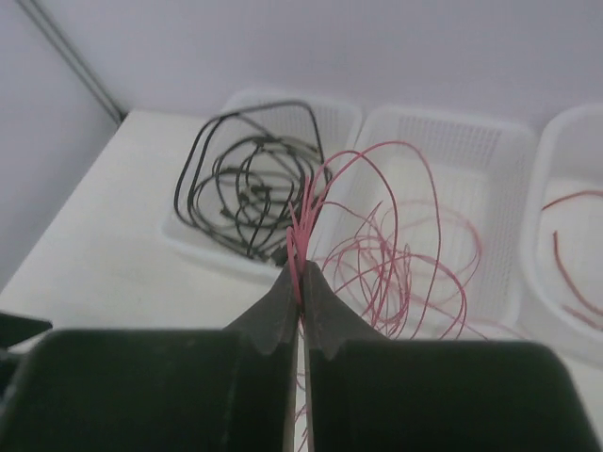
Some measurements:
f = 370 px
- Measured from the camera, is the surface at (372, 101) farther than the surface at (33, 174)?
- no
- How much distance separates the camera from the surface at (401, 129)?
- Approximately 67.2 cm.
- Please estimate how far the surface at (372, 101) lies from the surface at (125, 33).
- Approximately 48.7 cm.
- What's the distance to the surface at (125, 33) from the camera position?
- Roughly 70.2 cm from the viewpoint.
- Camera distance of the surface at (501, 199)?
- Estimated at 62.6 cm.
